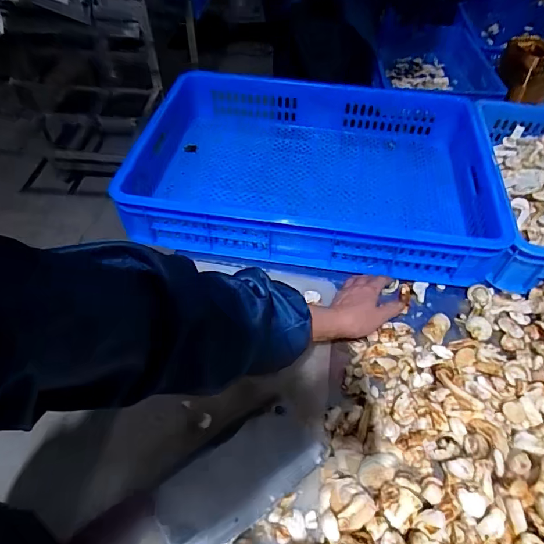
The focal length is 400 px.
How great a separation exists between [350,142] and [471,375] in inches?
21.35

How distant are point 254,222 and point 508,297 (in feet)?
1.338

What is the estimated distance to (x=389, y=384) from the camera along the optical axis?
1.730 ft

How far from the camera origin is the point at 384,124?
846 mm

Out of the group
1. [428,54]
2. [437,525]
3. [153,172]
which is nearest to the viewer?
[437,525]

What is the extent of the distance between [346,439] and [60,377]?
34.6 centimetres

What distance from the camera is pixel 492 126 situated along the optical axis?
2.675 ft

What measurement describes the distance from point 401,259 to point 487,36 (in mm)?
1772

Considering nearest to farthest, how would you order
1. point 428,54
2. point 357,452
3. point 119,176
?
point 357,452
point 119,176
point 428,54

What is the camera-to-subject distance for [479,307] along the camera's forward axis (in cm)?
59.7

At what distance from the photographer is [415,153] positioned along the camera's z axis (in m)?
0.820

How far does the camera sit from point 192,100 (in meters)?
0.822

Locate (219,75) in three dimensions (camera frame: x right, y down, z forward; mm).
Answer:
(-107, -400, 819)

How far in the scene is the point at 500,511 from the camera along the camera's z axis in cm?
41.4

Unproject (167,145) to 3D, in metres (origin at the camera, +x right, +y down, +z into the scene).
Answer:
(-0.196, -0.239, 0.755)

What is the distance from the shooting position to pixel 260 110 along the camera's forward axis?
0.874m

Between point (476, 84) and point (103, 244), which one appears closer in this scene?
point (103, 244)

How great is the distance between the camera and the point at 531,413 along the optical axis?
0.477 meters

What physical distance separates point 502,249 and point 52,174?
186.5 centimetres

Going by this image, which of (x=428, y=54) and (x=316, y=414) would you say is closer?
(x=316, y=414)

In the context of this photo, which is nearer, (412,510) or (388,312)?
(412,510)

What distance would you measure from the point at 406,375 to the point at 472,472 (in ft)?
0.429

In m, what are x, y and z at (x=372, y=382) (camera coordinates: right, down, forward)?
(0.131, 0.145, 0.526)
